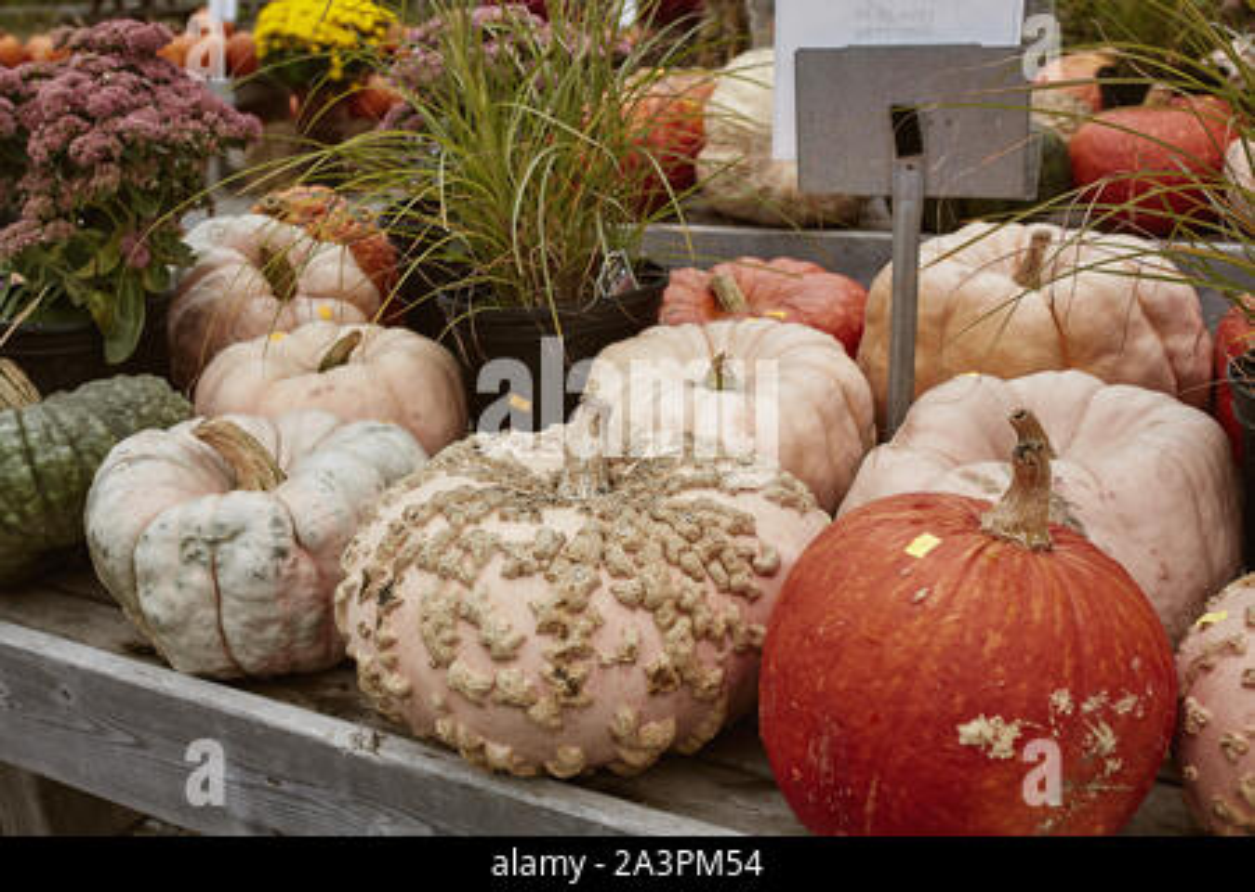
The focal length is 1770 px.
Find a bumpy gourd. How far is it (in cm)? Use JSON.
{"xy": [570, 600], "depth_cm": 117.9}
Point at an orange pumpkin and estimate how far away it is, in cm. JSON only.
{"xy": [966, 670], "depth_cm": 106.6}
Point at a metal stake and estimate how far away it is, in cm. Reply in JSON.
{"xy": [904, 263], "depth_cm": 144.2}
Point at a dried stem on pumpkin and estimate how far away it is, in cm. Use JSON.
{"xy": [1024, 489], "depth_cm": 111.3}
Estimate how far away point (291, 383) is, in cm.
164.2
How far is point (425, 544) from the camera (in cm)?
123.6
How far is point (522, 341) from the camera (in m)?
1.561
